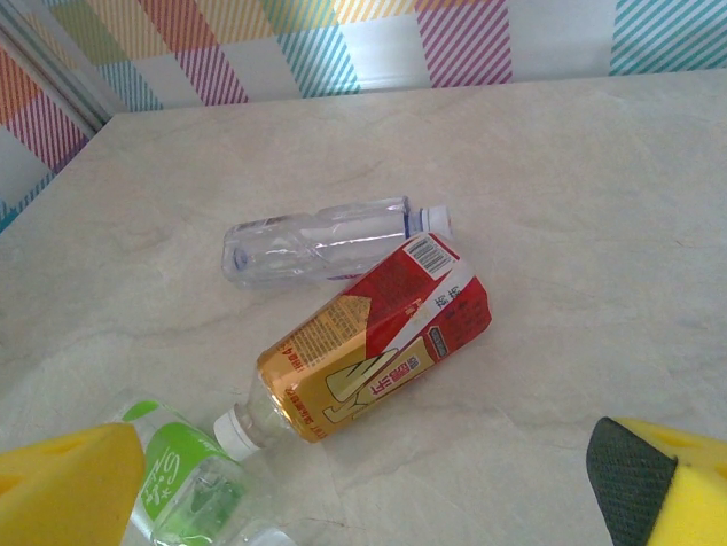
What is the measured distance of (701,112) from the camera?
0.355 m

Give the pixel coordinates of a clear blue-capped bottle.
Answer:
(318, 241)

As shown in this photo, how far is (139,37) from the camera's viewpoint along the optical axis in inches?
23.56

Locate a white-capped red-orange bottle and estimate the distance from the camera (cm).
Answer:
(374, 342), 25.4 cm

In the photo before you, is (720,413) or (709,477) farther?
(720,413)

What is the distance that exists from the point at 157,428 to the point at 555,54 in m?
0.459

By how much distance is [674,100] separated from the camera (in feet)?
1.221

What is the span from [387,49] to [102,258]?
15.37 inches

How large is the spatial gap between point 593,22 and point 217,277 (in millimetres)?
407

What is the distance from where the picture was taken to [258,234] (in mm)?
356

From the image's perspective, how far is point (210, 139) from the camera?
1.924 feet

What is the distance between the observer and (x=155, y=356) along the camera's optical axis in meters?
0.385

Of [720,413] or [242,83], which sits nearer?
[720,413]

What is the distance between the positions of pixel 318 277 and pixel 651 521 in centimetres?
29.8

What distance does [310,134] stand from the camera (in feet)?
1.691

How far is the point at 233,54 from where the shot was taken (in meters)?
0.565

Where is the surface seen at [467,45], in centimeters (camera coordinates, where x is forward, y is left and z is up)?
(45.1, -10.4, 22.8)

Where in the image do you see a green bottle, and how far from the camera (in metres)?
[186,480], 0.243 metres

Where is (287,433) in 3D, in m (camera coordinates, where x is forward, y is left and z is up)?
(0.304, 0.052, -0.109)

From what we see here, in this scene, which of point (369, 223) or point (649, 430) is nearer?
point (649, 430)
